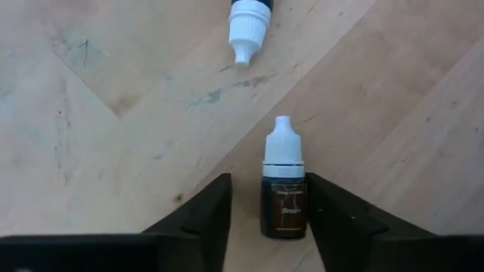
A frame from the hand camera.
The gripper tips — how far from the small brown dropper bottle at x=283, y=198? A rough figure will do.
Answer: 14 mm
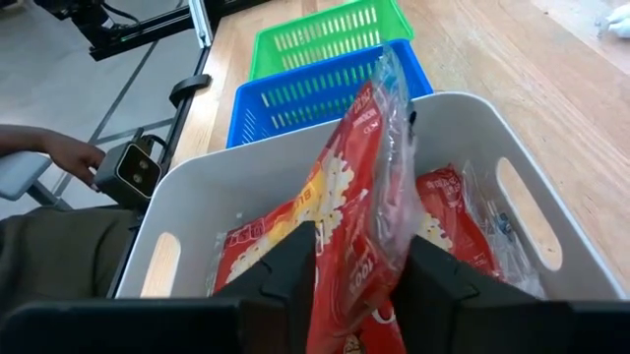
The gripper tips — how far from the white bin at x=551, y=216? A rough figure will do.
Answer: 82 mm
